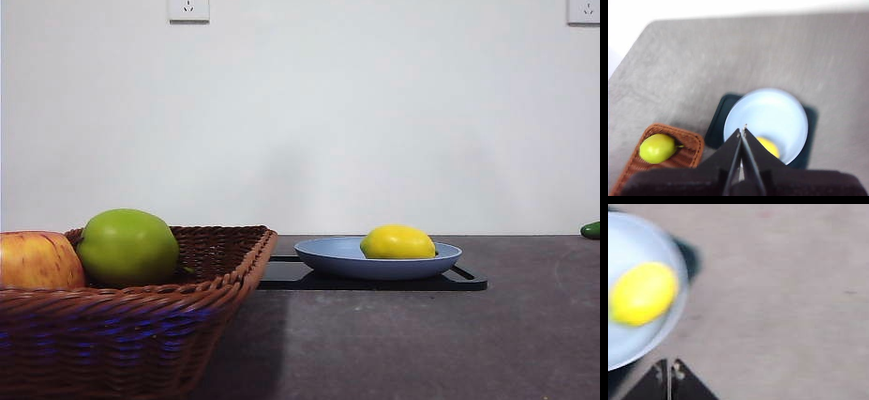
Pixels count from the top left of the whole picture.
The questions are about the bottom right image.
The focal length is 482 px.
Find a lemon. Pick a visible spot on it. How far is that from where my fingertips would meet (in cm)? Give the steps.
Where the fingertips would meet: at (668, 375), depth ≈ 13.3 cm
Lemon: at (641, 293), depth ≈ 48.3 cm
Forward = object depth − fingertip depth = 48.3 − 13.3 = 35.0 cm
Right of the fingertips ≈ -2.8 cm
Down from the fingertips ≈ -1.2 cm
Total distance = √(forward² + right² + down²) = √(35.0² + (-2.8)² + (-1.2)²) = 35.1 cm
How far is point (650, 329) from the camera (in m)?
0.503
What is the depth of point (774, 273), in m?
0.537
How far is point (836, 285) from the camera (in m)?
0.523
